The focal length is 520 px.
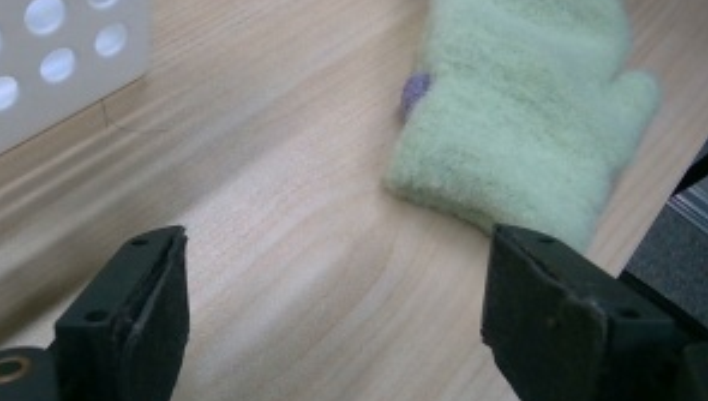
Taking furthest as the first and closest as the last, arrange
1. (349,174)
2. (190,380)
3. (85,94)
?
(349,174) → (85,94) → (190,380)

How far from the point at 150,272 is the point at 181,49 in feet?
0.339

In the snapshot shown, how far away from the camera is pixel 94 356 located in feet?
0.200

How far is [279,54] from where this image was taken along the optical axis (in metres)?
0.170

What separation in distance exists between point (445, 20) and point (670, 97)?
10.4 centimetres

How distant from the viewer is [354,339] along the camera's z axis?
0.418 feet

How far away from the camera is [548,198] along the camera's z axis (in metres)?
0.149

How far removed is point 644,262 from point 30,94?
1045 millimetres

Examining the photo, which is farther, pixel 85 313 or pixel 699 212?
pixel 699 212

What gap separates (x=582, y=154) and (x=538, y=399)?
9.5 centimetres

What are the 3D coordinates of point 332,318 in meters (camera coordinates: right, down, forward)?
(-0.006, 0.029, 0.129)

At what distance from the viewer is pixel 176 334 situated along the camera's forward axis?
85 millimetres

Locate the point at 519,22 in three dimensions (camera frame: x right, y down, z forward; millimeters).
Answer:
(52, -56, 175)

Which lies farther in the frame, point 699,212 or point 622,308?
point 699,212

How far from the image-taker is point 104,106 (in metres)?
0.141

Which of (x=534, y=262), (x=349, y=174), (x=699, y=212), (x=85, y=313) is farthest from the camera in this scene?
(x=699, y=212)

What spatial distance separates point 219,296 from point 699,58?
0.221 meters

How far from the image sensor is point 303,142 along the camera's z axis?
0.154 metres

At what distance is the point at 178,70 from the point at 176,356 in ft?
0.323

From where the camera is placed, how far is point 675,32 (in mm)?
238

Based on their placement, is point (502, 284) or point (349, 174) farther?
point (349, 174)

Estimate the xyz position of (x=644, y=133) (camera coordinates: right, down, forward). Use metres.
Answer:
(0.102, -0.024, 0.198)

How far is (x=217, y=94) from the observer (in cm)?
15.4
